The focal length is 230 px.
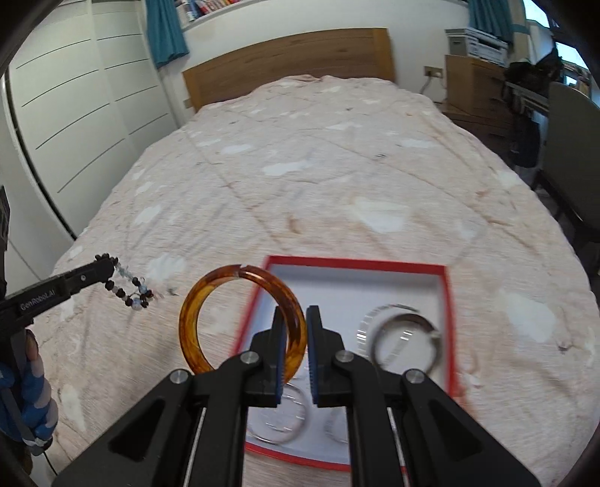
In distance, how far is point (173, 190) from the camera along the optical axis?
559 mm

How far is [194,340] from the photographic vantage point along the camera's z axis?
119 millimetres

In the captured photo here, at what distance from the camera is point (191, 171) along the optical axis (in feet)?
2.055

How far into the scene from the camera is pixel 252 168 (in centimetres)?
54.3

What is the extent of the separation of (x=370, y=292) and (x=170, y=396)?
9.22 inches

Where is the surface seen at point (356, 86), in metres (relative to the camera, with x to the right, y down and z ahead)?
(0.316, -0.873, 0.949)

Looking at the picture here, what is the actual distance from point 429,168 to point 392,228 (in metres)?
0.226

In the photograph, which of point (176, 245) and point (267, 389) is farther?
point (176, 245)

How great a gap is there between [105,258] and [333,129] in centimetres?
70.0

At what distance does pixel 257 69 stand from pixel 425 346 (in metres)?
1.806

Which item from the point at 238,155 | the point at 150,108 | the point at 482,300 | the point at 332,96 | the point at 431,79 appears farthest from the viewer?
the point at 150,108

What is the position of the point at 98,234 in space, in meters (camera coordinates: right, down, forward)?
(-0.622, -0.057, 0.524)

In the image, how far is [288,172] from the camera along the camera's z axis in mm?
485

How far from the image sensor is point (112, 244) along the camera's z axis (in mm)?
455

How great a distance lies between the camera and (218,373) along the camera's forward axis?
2.61 inches

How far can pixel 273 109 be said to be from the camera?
94.8 centimetres

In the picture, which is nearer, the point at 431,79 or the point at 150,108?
the point at 431,79

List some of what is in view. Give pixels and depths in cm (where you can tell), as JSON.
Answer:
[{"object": "tray", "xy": [448, 299], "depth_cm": 19.1}, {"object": "headboard", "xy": [289, 63], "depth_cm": 120.4}, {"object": "amber bangle", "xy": [240, 321]}, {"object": "beaded bracelet", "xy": [129, 290]}, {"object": "bed", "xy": [337, 168], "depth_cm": 47.0}]
